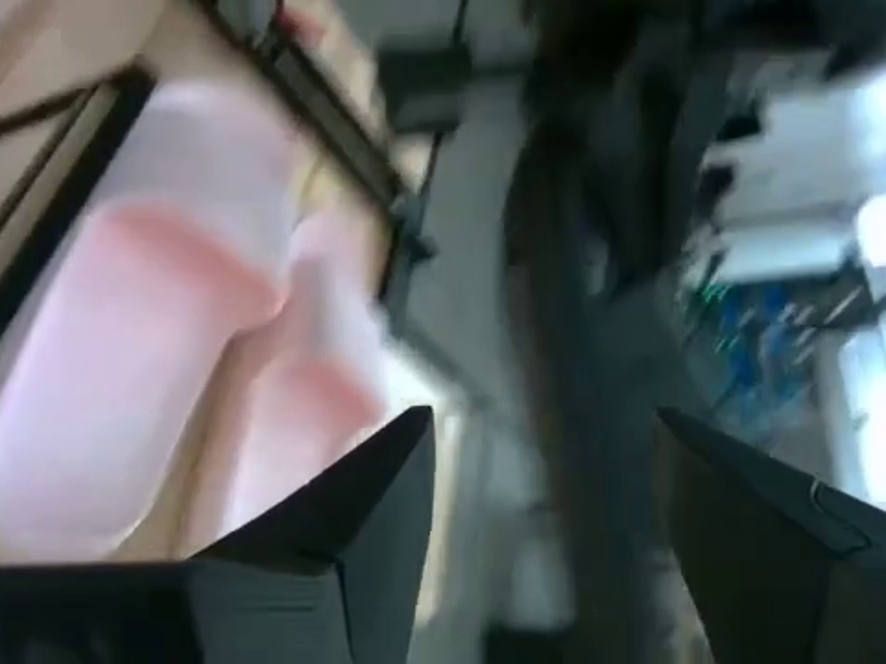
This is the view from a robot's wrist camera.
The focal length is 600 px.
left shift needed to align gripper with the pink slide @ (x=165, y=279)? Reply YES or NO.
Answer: YES.
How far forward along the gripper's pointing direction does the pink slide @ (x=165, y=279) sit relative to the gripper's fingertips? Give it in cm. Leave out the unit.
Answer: 17.1
